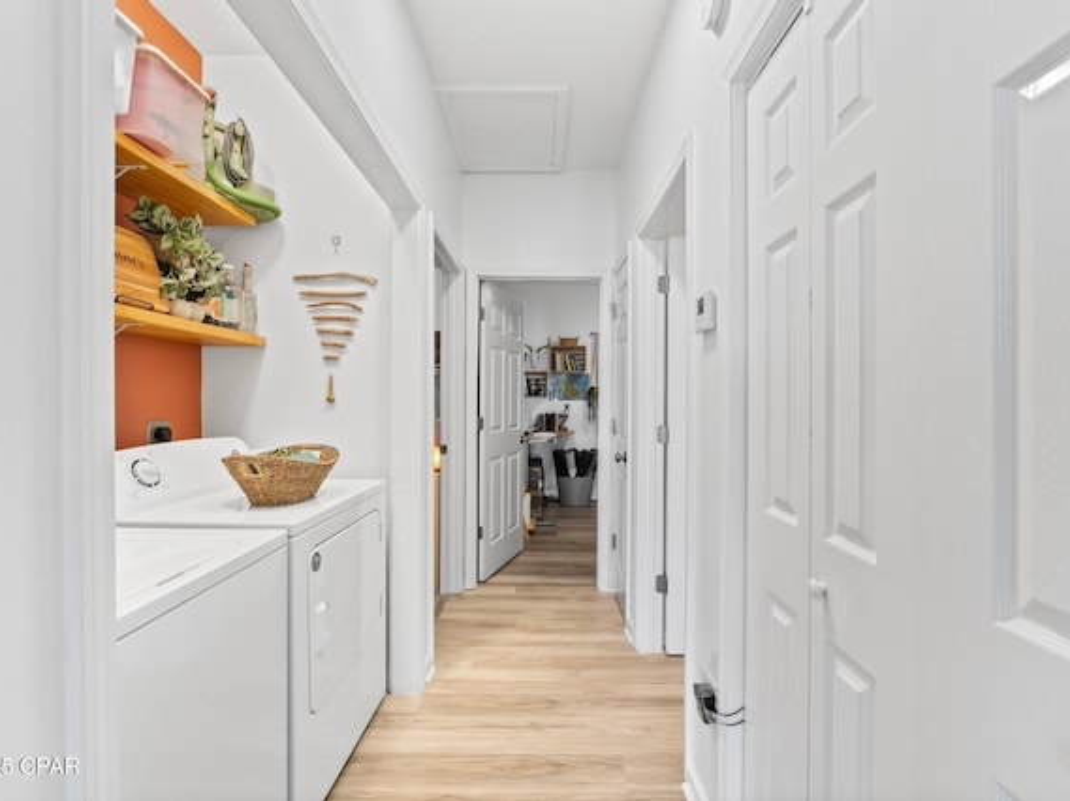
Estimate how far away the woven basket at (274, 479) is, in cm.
178.6
